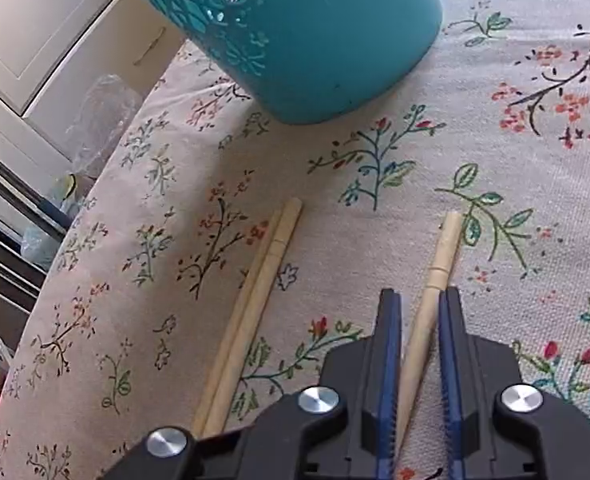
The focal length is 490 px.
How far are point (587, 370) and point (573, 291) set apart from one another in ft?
0.071

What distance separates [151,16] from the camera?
4.077 ft

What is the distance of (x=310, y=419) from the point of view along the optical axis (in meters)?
0.080

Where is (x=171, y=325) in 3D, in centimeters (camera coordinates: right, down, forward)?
(-5.3, 3.6, 20.0)

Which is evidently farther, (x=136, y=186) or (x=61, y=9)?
(x=61, y=9)

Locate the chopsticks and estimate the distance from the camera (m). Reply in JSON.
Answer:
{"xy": [251, 299], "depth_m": 0.175}

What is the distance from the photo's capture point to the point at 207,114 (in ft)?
0.927

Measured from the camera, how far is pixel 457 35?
0.184 metres

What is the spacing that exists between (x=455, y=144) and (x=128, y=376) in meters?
0.165

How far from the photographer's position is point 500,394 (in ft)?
0.258

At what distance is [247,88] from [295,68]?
3.5 cm

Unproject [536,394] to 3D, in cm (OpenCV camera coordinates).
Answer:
(4.1, 2.9, 7.7)

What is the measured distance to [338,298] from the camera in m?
0.154

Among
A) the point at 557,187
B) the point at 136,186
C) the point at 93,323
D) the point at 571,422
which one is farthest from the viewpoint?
the point at 136,186

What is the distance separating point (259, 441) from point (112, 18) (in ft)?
4.403

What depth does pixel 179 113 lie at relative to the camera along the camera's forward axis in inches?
12.17

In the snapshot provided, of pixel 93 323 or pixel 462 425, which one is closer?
pixel 462 425

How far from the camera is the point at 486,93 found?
0.158 metres
